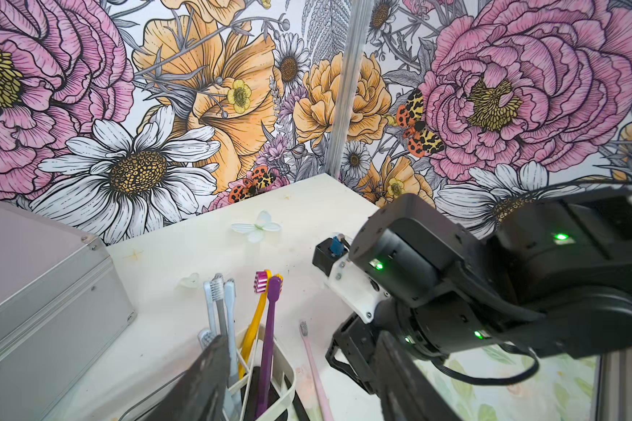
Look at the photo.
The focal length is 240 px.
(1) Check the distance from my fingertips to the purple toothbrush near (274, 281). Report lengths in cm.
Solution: The purple toothbrush near (274, 281) is 15.8 cm away.
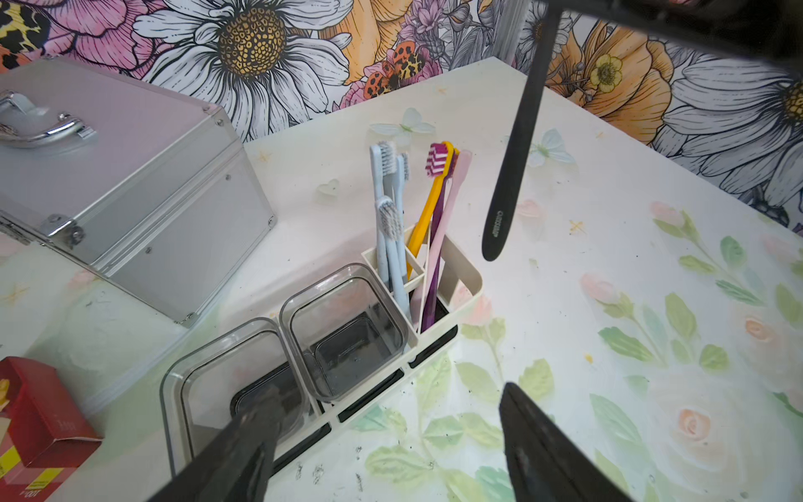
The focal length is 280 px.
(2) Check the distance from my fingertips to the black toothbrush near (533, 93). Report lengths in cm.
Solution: The black toothbrush near (533, 93) is 13.7 cm away.
